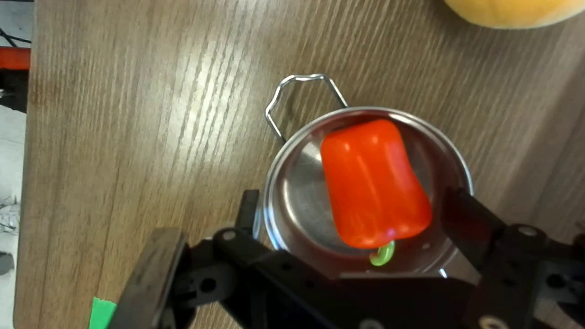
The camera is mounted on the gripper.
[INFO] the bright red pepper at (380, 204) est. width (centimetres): 4.0
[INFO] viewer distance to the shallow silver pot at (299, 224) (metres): 0.196
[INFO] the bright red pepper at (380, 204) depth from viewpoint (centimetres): 15.0
